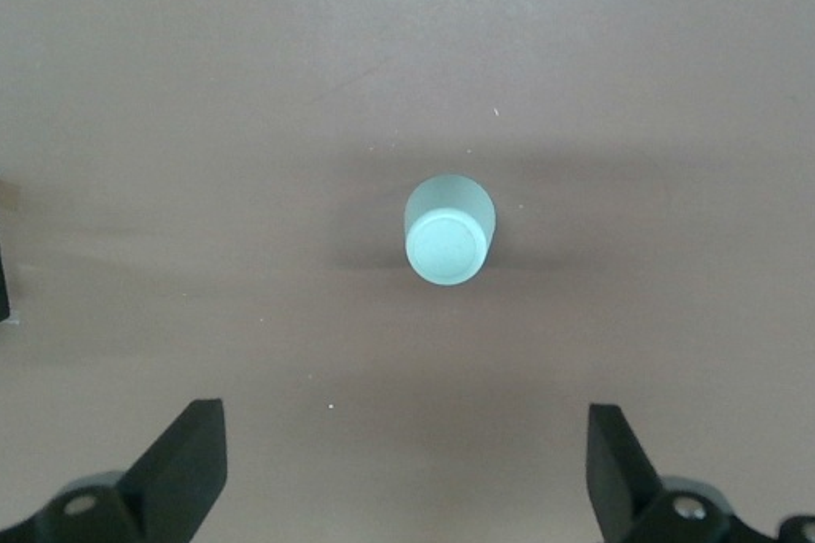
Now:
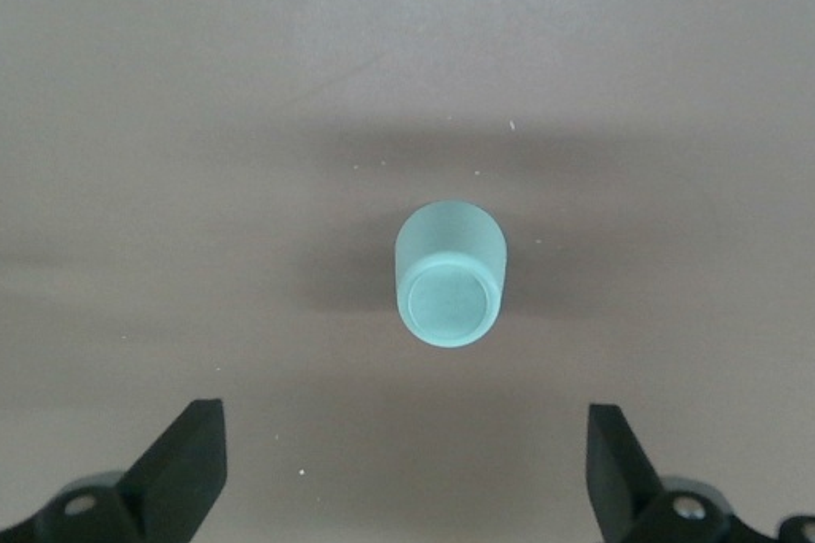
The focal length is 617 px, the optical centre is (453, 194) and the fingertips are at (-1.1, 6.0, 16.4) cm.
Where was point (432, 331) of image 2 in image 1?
[433, 270]
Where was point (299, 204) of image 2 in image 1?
[324, 183]
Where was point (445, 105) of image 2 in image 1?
[443, 97]
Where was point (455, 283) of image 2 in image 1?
[451, 233]
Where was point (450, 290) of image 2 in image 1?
[447, 238]
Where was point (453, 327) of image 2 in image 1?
[449, 267]
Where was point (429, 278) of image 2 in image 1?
[431, 229]
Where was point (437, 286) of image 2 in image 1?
[437, 235]
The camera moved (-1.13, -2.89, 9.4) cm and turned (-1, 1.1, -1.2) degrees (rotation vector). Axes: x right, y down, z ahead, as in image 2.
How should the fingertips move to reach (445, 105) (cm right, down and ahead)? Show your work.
In image 1: (443, 97)
Lens distortion: small
Corrected for the turn = (443, 97) rotated by (1, -1.1, 1.2) degrees = (433, 86)
Shift in y = 86 - 105 = -19 px
Pixels from centre = 86 - 194 = -108 px
Depth = (focal length × move down - pixels from centre × move ahead) / shift = (617 × (-2.89) - (-108) × 9.4) / (-19) = (-1783.13 - (-1015.2)) / (-19) = -767.93 / (-19) = 40.4 cm
Right of the camera = (x - centre x) × depth / focal length = (445 - 453) × 40.4 / 617 = -0.5 cm
Down from the camera = (y - centre y) × depth / focal length = (105 - 194) × 40.4 / 617 = -5.8 cm
Offset = (right, down, depth) - fingertips = (-0.5, -5.8, 40.4) - (-1.1, 6.0, 16.4) = (0.6, -11.8, 24.0) cm
Would closing now pinch that exact spot? no
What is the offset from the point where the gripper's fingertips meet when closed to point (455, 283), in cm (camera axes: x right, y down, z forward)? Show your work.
In image 1: (451, 233)
Lens distortion: small
Corrected for the turn = (451, 233) rotated by (1, -1.1, 1.2) degrees = (438, 222)
Shift in y = 222 - 283 = -61 px
Pixels from centre = 222 - 194 = 28 px
Depth = (focal length × move down - pixels from centre × move ahead) / shift = (617 × (-2.89) - 28 × 9.4) / (-61) = (-1783.13 - 263.2) / (-61) = -2046.33 / (-61) = 33.5 cm
Right of the camera = (x - centre x) × depth / focal length = (455 - 453) × 33.5 / 617 = 0.1 cm
Down from the camera = (y - centre y) × depth / focal length = (283 - 194) × 33.5 / 617 = 4.8 cm
Offset = (right, down, depth) - fingertips = (0.1, 4.8, 33.5) - (-1.1, 6.0, 16.4) = (1.2, -1.2, 17.1) cm
Would closing now pinch that exact spot? no
